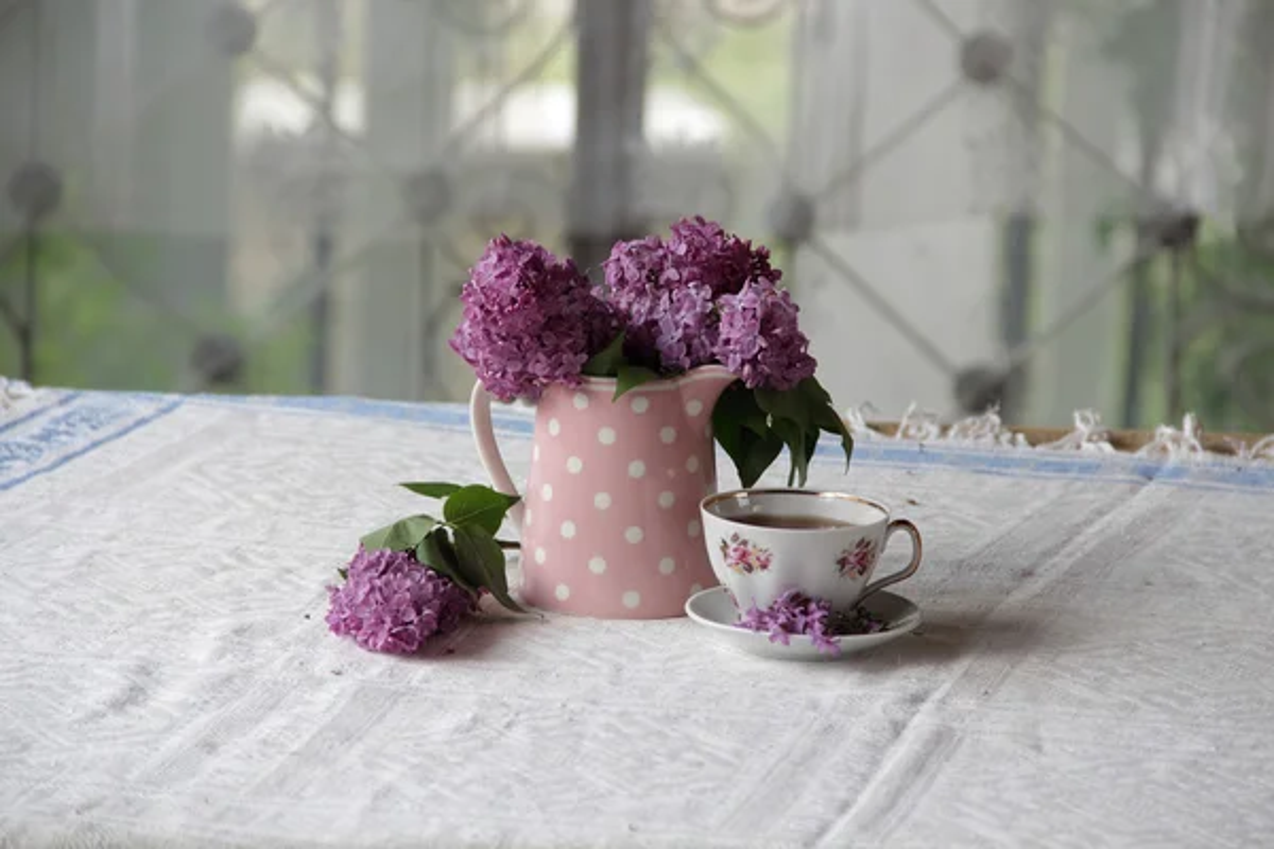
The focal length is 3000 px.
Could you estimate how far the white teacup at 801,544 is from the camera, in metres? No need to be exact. The depth is 1.71 metres.
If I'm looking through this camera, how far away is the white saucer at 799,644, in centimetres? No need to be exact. Close to 171 centimetres.
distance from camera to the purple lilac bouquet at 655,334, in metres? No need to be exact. It's 1.80 metres away.
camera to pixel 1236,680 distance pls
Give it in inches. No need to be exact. About 68 inches.
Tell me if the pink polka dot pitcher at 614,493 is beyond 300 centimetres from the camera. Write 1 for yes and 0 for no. 0
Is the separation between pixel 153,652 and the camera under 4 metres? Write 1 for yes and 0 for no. 1
